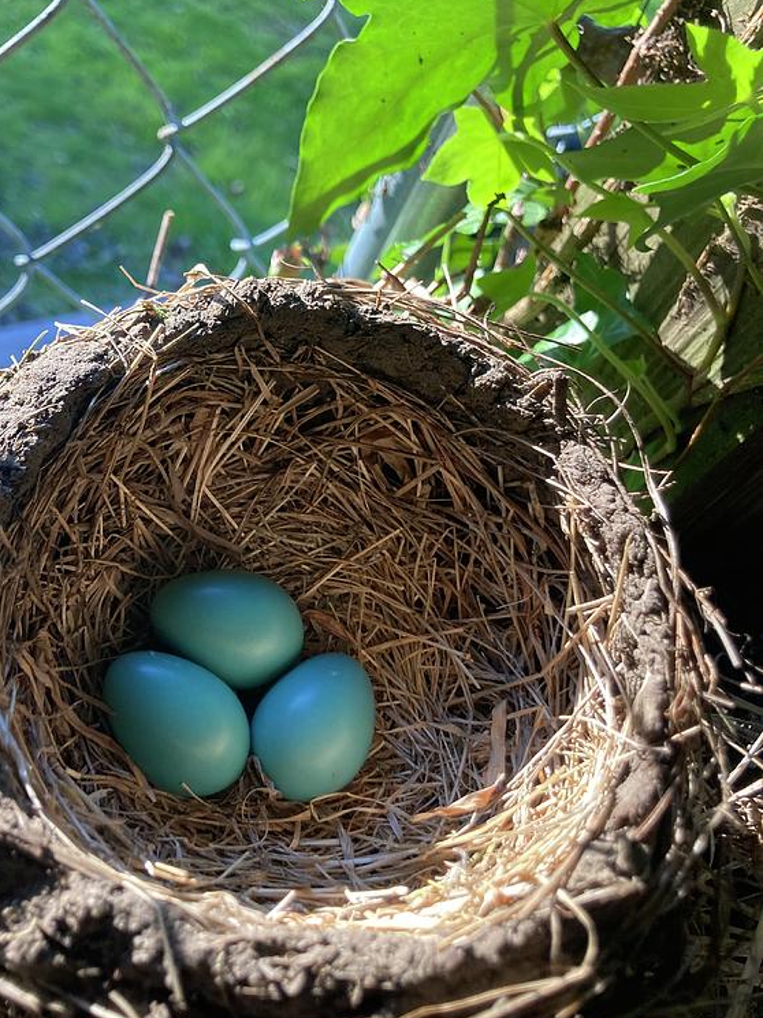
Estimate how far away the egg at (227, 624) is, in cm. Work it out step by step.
Edge pixels: (153, 629), (304, 629)
Physical size ~ 2.5 cm
Size in the image = 304 - 153 = 151 px
Focal length ~ 1010 px
Depth = focal length * physical size / size in the image = 1010 * 2.5 / 151 = 16.7 cm
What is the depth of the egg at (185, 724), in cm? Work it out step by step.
Edge pixels: (110, 724), (249, 724)
Physical size ~ 2.2 cm
Size in the image = 249 - 110 = 139 px
Depth = focal length * physical size / size in the image = 1010 * 2.2 / 139 = 16.0 cm
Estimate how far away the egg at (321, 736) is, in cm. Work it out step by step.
Edge pixels: (314, 656), (313, 800)
Physical size ~ 2.3 cm
Size in the image = sqrt((314 - 313)**2 + (800 - 656)**2) = 144 px
Depth = focal length * physical size / size in the image = 1010 * 2.3 / 144 = 16.1 cm
